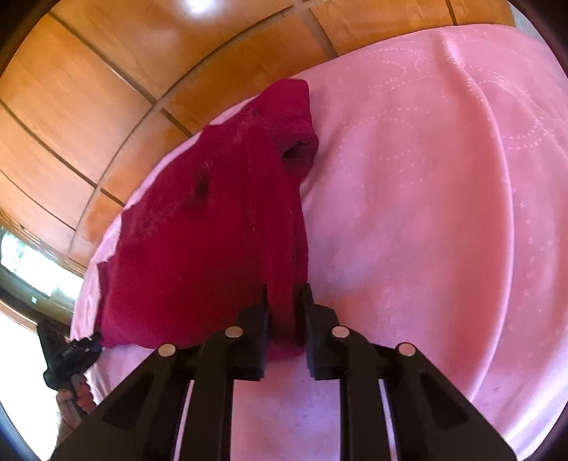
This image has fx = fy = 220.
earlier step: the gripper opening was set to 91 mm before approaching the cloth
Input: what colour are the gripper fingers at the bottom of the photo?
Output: black
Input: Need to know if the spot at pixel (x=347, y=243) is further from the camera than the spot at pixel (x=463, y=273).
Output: yes
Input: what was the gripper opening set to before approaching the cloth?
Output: it was set to 91 mm.
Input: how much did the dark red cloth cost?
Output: i can't tell the price of the cloth from a photo.
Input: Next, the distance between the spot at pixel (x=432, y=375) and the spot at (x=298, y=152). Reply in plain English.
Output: Around 20.4 cm.
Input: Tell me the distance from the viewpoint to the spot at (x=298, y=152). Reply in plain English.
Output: Roughly 20.3 cm from the viewpoint.
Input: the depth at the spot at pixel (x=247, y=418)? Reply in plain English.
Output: Estimated at 12.4 cm.
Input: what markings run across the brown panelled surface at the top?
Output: thin dark lines between panels
